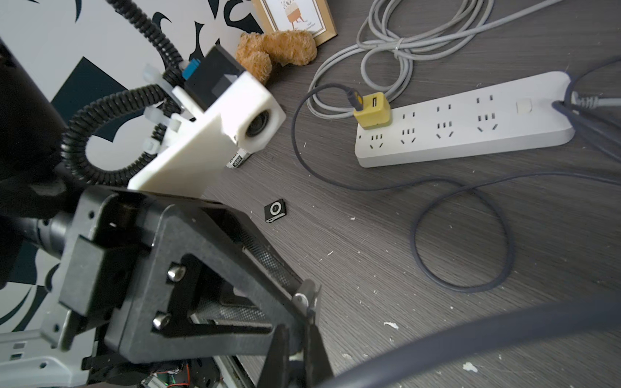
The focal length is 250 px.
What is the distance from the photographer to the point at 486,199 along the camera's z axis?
0.285 metres

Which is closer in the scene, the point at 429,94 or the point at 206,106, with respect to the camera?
the point at 206,106

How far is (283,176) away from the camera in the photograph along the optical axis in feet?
1.515

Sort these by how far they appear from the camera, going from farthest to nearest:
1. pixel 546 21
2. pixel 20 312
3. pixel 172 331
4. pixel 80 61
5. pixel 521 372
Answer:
pixel 20 312 → pixel 80 61 → pixel 546 21 → pixel 521 372 → pixel 172 331

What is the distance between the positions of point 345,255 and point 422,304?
0.107 m

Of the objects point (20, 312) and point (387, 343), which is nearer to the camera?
point (387, 343)

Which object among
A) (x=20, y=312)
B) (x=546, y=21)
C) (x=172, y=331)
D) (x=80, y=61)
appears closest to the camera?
(x=172, y=331)

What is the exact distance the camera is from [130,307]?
0.343ft

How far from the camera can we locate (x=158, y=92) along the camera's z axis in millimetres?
136

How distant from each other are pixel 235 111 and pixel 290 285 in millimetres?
93

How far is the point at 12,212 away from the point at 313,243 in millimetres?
308

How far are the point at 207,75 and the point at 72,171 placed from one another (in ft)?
0.274

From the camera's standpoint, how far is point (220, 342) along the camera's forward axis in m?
0.110

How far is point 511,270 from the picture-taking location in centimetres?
25.3

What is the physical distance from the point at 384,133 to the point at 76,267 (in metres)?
0.343

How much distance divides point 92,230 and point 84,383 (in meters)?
0.325

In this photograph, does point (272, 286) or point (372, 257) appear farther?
point (372, 257)

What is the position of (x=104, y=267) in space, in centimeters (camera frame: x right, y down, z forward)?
(-8.4, 2.8, 9.5)

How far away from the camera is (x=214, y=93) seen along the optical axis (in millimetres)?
126

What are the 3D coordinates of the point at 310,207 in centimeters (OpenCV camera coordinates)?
(-0.2, 2.1, 40.5)

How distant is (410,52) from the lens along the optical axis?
0.409 metres

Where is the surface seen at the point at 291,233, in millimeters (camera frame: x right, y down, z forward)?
(-33, 61, 404)

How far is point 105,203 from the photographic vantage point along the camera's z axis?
95 mm
